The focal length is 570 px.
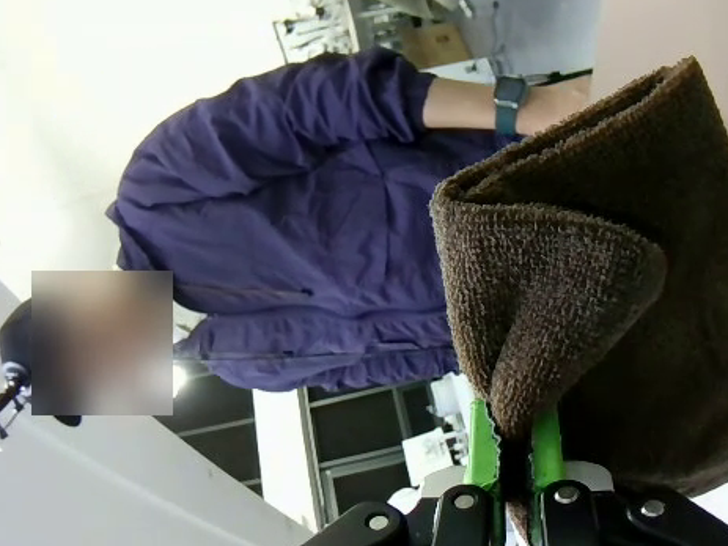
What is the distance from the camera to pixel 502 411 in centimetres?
11.6

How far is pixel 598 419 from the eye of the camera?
12.7cm

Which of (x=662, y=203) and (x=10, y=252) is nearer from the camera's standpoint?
(x=662, y=203)

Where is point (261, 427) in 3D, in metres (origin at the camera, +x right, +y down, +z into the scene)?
(-1.135, 1.687, 6.098)

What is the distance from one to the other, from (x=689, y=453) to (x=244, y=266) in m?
0.695

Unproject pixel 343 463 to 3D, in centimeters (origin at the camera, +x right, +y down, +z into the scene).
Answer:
(-24.3, 209.7, 610.6)

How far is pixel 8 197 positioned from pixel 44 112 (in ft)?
2.728

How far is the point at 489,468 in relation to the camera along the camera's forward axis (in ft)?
0.356

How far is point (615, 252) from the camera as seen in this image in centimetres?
9.9

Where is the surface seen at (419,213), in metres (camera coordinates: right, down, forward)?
(0.070, -0.077, 0.729)

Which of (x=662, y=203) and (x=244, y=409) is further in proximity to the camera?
(x=244, y=409)

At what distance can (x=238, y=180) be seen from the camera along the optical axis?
2.373ft

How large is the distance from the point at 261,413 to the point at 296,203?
575.3 cm

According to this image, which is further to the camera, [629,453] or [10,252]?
[10,252]

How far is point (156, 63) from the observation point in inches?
125.33

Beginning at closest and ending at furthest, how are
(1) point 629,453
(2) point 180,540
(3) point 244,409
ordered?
(1) point 629,453
(2) point 180,540
(3) point 244,409

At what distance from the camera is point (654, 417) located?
129mm

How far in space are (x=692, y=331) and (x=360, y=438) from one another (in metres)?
6.362

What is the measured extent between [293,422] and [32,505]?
169.61 inches

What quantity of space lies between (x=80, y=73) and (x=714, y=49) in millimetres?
3663

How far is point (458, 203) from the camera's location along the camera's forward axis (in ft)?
0.352

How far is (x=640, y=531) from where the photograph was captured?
3.27 inches

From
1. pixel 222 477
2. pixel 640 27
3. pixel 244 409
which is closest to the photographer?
pixel 640 27
